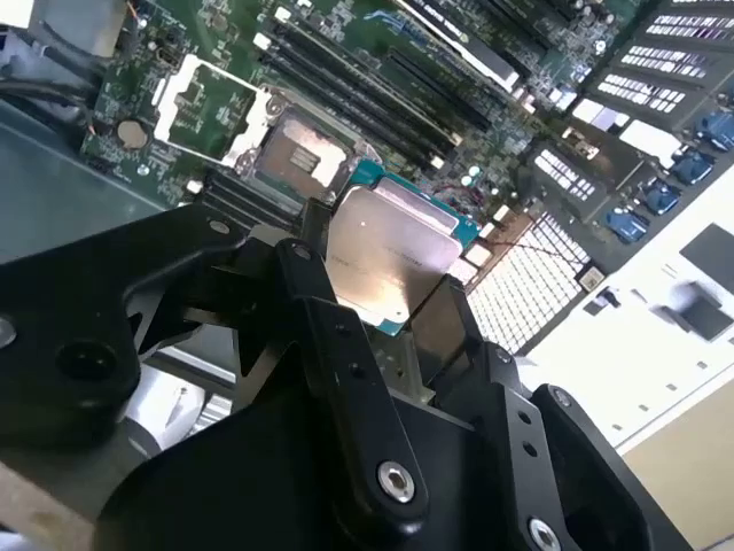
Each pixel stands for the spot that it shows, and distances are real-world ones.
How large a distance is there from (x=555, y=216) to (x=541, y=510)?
0.906ft

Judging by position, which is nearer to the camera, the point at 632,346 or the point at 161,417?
the point at 161,417

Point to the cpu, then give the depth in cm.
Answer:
(390, 251), 14.0 cm

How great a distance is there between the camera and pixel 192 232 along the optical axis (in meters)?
0.10

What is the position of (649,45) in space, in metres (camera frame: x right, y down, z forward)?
(0.179, -0.145, 0.284)

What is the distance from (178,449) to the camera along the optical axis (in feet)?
0.20

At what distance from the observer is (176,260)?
3.46 inches

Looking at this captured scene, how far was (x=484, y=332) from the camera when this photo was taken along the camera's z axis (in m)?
0.32

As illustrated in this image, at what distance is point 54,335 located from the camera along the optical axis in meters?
0.06

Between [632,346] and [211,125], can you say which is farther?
[632,346]

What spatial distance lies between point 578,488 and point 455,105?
0.928 feet

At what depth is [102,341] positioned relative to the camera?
0.07m

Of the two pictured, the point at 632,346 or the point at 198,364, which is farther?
the point at 632,346

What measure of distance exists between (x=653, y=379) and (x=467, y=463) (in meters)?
0.54

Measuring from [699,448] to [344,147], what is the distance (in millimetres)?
2257

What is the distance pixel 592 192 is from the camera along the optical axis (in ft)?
0.87

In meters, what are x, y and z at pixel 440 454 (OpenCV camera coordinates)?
(0.013, 0.031, 0.079)

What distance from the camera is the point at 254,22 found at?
297 mm
